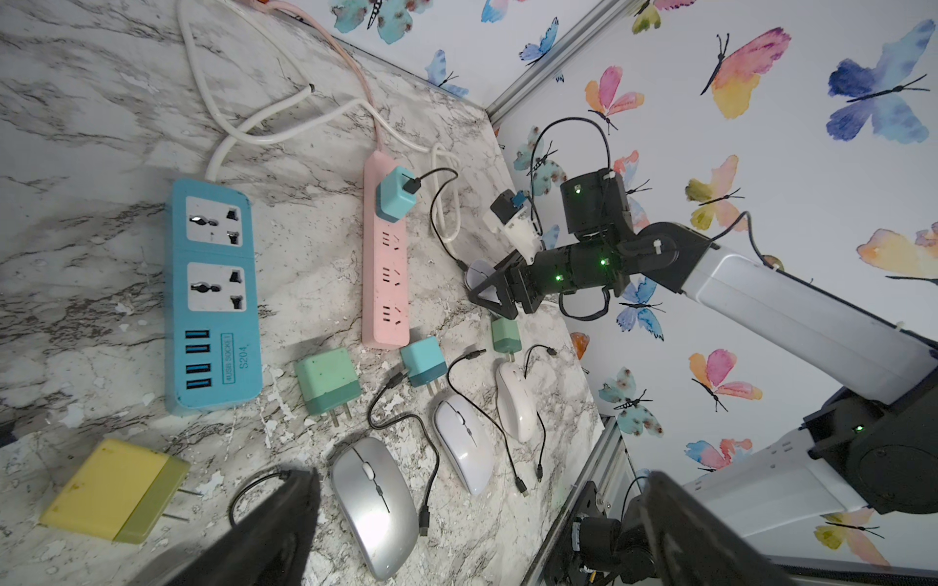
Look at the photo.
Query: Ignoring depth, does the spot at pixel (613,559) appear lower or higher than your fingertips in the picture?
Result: The spot at pixel (613,559) is lower in the picture.
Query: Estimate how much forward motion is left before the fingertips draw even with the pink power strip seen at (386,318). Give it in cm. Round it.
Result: Close to 23 cm.
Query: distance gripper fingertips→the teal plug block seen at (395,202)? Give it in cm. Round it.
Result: 31 cm away.
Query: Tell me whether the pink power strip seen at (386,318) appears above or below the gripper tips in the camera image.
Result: The pink power strip seen at (386,318) appears above the gripper tips in the camera image.
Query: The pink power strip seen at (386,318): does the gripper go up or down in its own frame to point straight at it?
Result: You'd move down.
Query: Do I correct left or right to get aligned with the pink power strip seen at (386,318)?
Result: Confirmed: left.
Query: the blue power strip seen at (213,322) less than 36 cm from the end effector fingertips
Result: Yep
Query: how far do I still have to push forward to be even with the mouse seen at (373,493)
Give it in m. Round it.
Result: Close to 0.12 m.
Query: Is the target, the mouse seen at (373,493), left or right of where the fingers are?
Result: The mouse seen at (373,493)? left.
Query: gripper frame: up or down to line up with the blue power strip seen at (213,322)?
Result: You'd move down.
